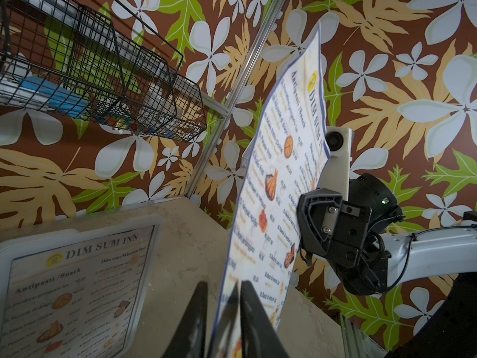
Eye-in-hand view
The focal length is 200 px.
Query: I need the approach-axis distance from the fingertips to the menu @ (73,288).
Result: Approximately 2.9 inches.
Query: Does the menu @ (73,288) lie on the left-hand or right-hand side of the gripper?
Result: Left, no doubt.
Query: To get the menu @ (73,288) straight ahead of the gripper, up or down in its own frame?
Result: Move the gripper down.
